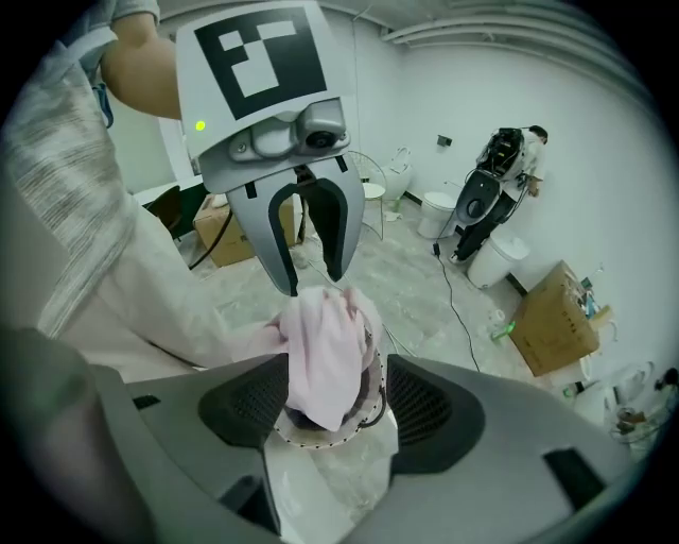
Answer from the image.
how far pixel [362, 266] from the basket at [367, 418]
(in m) 1.10 meters.
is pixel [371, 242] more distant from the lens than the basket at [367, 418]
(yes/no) Yes.
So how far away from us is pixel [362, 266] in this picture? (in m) 1.34 meters.
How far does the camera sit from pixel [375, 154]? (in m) 2.34 meters.
